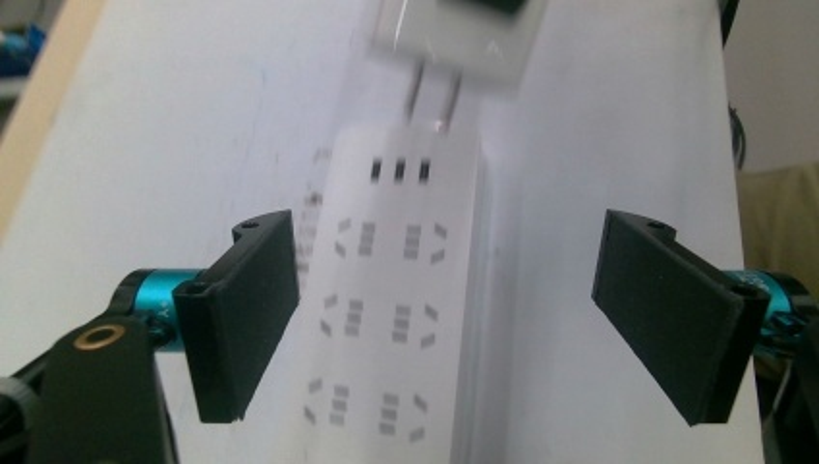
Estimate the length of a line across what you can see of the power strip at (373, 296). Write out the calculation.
True span: about 8.7 cm
Edge pixels: (307, 291), (473, 306)
Apparent span = sqrt((473 - 307)^2 + (306 - 291)^2) = 167 px
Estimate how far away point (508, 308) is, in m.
0.225
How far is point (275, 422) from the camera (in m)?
0.233
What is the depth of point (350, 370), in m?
0.205
